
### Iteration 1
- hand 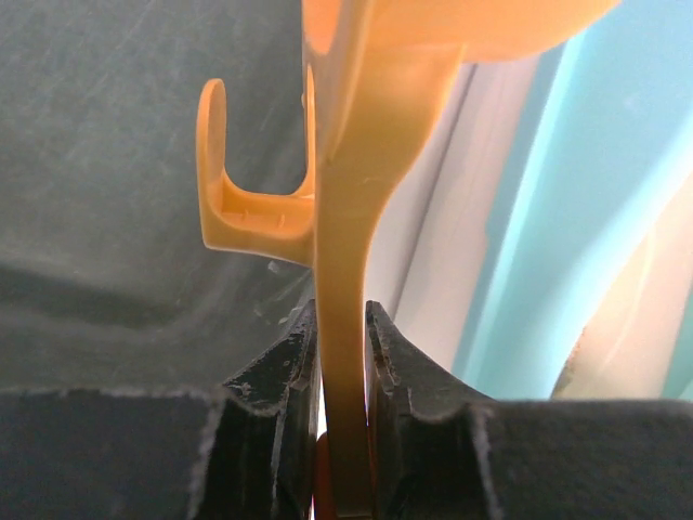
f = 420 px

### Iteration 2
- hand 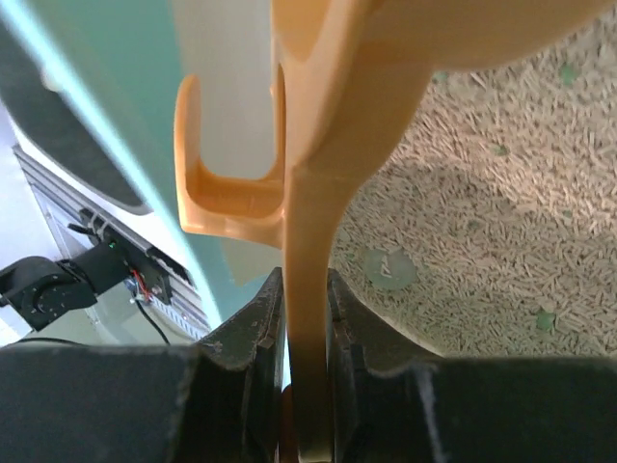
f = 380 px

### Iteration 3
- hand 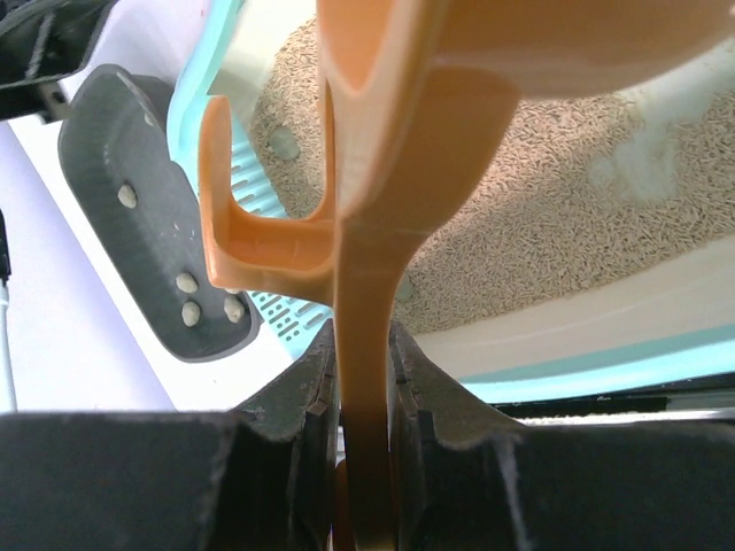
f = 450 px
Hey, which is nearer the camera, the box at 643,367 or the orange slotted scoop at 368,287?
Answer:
The orange slotted scoop
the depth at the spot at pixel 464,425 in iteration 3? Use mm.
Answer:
69 millimetres
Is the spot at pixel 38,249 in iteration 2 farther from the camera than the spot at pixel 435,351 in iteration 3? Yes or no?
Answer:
Yes
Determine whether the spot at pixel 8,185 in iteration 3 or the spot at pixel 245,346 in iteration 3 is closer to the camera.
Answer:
The spot at pixel 245,346 in iteration 3
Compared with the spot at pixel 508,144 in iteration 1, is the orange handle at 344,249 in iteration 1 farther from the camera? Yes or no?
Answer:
No
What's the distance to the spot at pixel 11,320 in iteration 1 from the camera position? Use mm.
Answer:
169 millimetres
